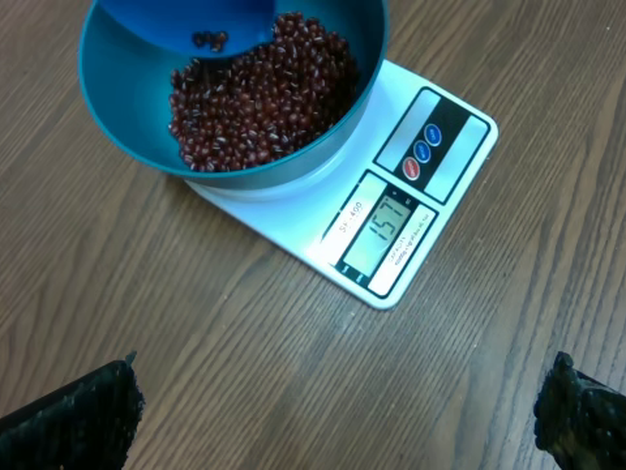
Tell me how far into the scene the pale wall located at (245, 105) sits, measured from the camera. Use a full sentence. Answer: I can't find the pale wall in this picture.
Find a scale and give the pixel. Answer: (442, 170)
Find the bowl and give the pixel. Answer: (124, 106)
